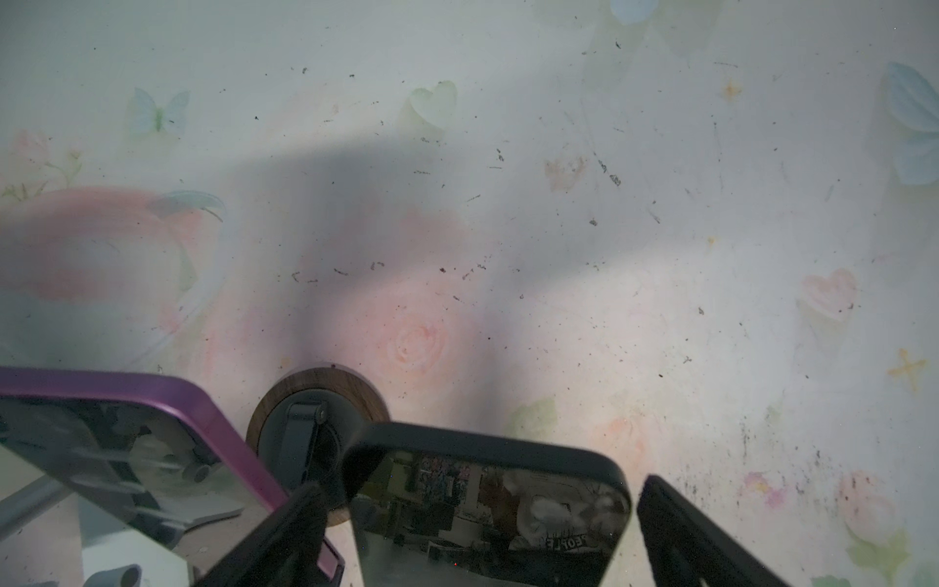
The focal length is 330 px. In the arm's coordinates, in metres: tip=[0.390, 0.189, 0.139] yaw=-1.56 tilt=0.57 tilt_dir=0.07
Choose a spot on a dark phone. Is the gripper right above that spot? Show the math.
Dark phone: pixel (488, 513)
Where the gripper would land: (482, 407)
Gap right in the picture ≈ 0.003 m
Gap up in the picture ≈ 0.003 m
Picture right, in the arm's axes = (cos(yaw), sin(yaw)) = (cos(-1.56), sin(-1.56)) = (0.011, -1.000)
Picture up, in the arm's axes = (-sin(yaw), cos(yaw)) = (1.000, 0.011)
Move = gap right × picture right + gap up × picture up = 0.003 × (0.011, -1.000) + 0.003 × (1.000, 0.011) = (0.003, -0.003) m
Target = tip + move = (0.390, 0.189) + (0.003, -0.003) = (0.393, 0.186) m
Distance to move = √(0.003² + (-0.003)²) = 0.004 m
Lined up (within 0.02 m)? 0.004 < 0.02, so yes
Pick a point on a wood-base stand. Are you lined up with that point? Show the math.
Wood-base stand: pixel (314, 379)
Where the gripper would land: (482, 407)
Gap right in the picture ≈ -0.110 m
Gap up in the picture ≈ 0.016 m
Picture right, in the arm's axes = (cos(yaw), sin(yaw)) = (cos(-1.56), sin(-1.56)) = (0.011, -1.000)
Picture up, in the arm's axes = (-sin(yaw), cos(yaw)) = (1.000, 0.011)
Move = gap right × picture right + gap up × picture up = -0.110 × (0.011, -1.000) + 0.016 × (1.000, 0.011) = (0.015, 0.110) m
Target = tip + move = (0.390, 0.189) + (0.015, 0.110) = (0.405, 0.299) m
Distance to move = √(0.015² + 0.110²) = 0.111 m
Lined up (within 0.02 m)? 0.111 ≥ 0.02, so no
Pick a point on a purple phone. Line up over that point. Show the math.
Purple phone: pixel (126, 457)
Where the gripper would land: (482, 407)
Gap right in the picture ≈ -0.108 m
Gap up in the picture ≈ 0.007 m, ignoring height (the point only appears below the landing spot because of the viewpoint)
Picture right, in the arm's axes = (cos(yaw), sin(yaw)) = (cos(-1.56), sin(-1.56)) = (0.011, -1.000)
Picture up, in the arm's axes = (-sin(yaw), cos(yaw)) = (1.000, 0.011)
Move = gap right × picture right + gap up × picture up = -0.108 × (0.011, -1.000) + 0.007 × (1.000, 0.011) = (0.006, 0.108) m
Target = tip + move = (0.390, 0.189) + (0.006, 0.108) = (0.396, 0.297) m
Distance to move = √(0.006² + 0.108²) = 0.108 m
Lined up already (within 0.02 m)? 0.108 ≥ 0.02, so no
